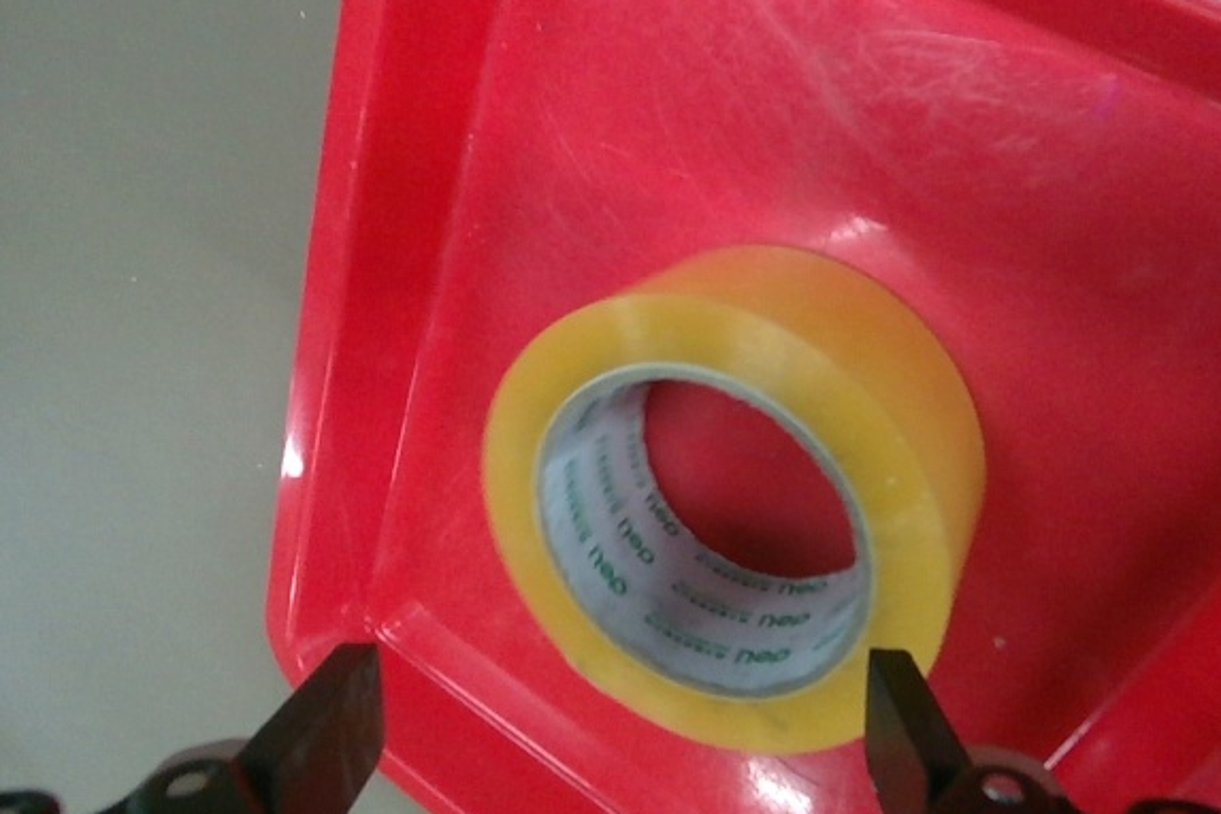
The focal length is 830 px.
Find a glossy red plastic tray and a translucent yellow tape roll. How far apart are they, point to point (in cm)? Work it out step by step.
Glossy red plastic tray: pixel (427, 173), depth ≈ 22.7 cm
Translucent yellow tape roll: pixel (736, 493), depth ≈ 22.8 cm
Gap in the image plane ≈ 12.3 cm
Depth gap = 22.8 - 22.7 = 0.1 cm
Distance = √(gap in the image plane² + depth gap²) = √(12.3² + 0.1²) = 12.3 cm
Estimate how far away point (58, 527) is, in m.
0.425
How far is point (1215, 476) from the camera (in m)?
0.172
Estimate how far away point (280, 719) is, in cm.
12.1
